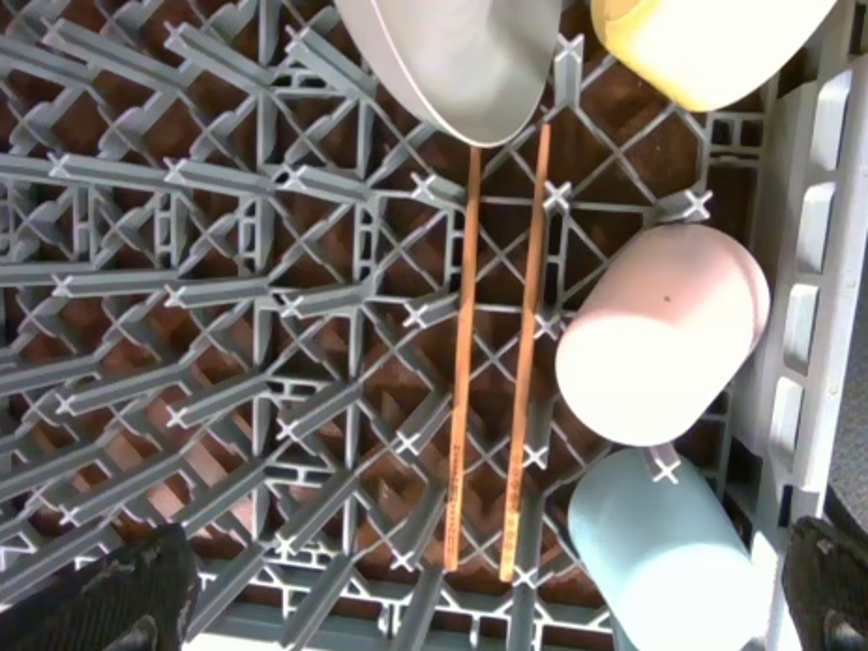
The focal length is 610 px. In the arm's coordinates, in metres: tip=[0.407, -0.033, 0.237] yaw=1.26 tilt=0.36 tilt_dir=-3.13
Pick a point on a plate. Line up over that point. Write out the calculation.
Plate: pixel (454, 68)
Spot straight below the gripper: (543, 354)
Error right in the picture ≈ -0.033 m
Error up in the picture ≈ 0.120 m
Picture right, in the arm's axes = (cos(yaw), sin(yaw)) = (cos(1.26), sin(1.26)) = (0.306, 0.952)
Picture up, in the arm's axes = (-sin(yaw), cos(yaw)) = (-0.952, 0.306)
Move = error right · picture right + error up · picture up = -0.033 · (0.306, 0.952) + 0.120 · (-0.952, 0.306) = (-0.124, 0.005) m
New position = tip + move = (0.407, -0.033) + (-0.124, 0.005) = (0.283, -0.028) m
Length of the move = √((-0.124)² + 0.005²) = 0.124 m
Lined up already (within 0.02 m)? 0.124 ≥ 0.02, so no
